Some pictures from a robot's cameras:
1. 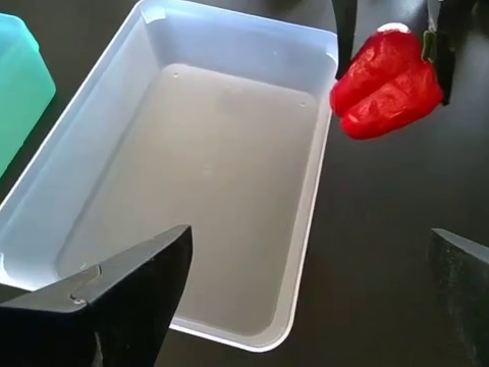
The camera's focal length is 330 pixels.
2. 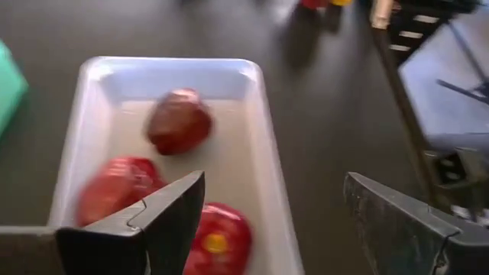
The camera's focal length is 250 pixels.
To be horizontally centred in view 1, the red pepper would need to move left.
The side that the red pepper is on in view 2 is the left.
